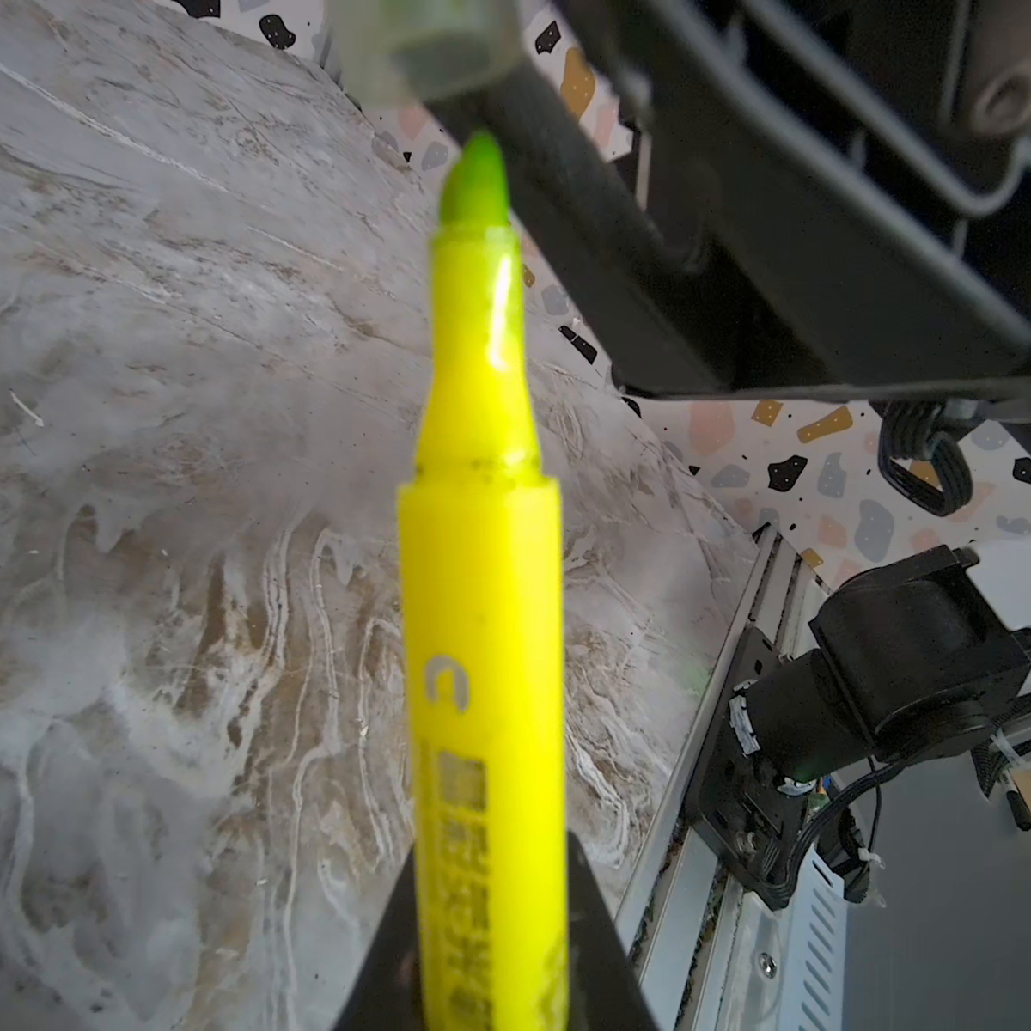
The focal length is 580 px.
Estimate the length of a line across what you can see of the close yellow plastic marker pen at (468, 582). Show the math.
True size ≈ 1.5 cm
Opposite edges: (402, 584), (561, 581)
Apparent size = √((561 − 402)² + (584 − 581)²) = 159 px
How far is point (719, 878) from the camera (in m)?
0.306
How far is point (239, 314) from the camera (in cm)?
33.7
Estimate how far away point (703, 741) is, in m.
0.361
